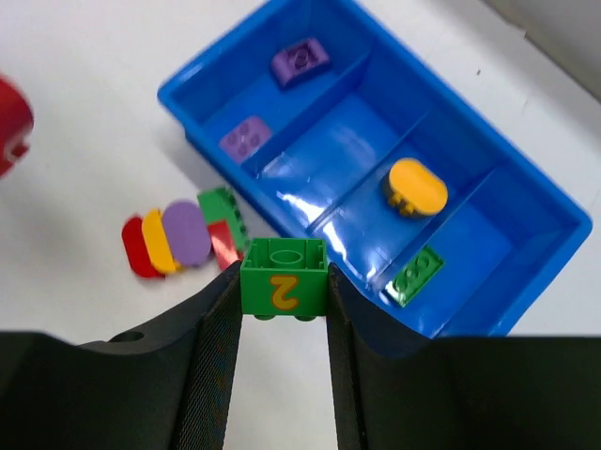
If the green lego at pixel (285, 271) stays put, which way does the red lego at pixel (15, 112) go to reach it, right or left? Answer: right
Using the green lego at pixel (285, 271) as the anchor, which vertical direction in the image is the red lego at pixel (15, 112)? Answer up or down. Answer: up
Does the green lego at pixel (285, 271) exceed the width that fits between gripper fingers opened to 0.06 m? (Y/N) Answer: N
